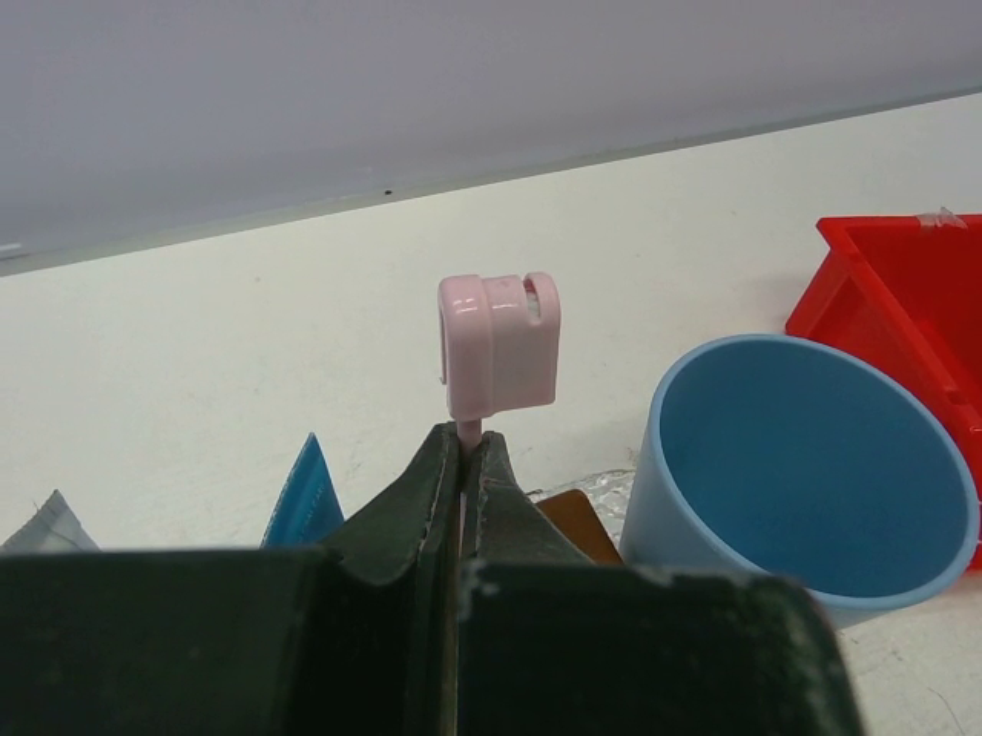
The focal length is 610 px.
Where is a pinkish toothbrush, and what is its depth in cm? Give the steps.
Location: (499, 341)
Endpoints: (442, 364), (555, 362)
Size in pixels = sqrt((555 - 442)^2 + (364 - 362)^2) = 113 px
Actual size ≈ 2.2 cm
Depth = focal length * actual size / size in pixels = 610 * 2.2 / 113 = 11.9 cm
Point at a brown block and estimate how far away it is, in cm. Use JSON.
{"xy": [576, 522], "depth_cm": 20.3}
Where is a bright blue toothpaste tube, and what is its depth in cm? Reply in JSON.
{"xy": [307, 491], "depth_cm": 12.0}
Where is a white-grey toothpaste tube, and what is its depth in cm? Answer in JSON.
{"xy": [46, 526], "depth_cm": 10.2}
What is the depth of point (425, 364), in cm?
35.1
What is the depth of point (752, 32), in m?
0.51
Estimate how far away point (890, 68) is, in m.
0.59
